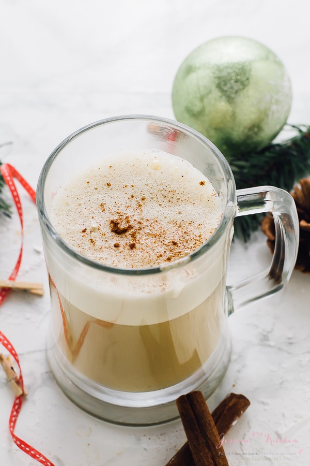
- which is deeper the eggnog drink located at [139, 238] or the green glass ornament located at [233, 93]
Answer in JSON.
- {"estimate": "green glass ornament"}
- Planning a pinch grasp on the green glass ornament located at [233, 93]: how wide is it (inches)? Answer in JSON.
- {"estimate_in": 2.5}
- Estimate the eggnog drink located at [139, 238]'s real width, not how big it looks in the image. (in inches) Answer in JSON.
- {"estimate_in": 3.0}
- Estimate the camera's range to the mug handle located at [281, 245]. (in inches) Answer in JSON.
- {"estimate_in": 16.1}
